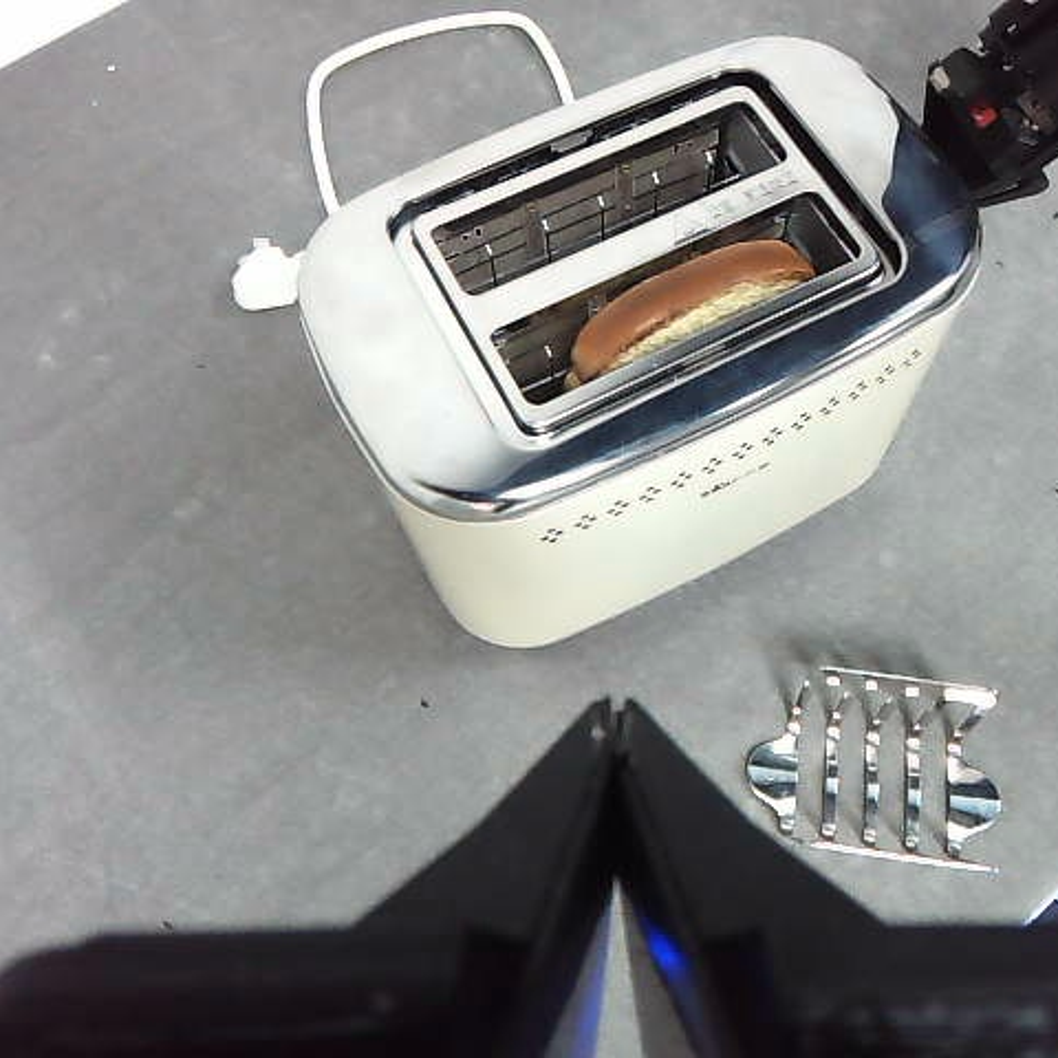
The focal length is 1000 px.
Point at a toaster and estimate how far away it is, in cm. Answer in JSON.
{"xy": [556, 505], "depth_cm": 34.7}
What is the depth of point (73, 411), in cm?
56.3
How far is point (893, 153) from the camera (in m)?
0.394
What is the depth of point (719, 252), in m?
0.378
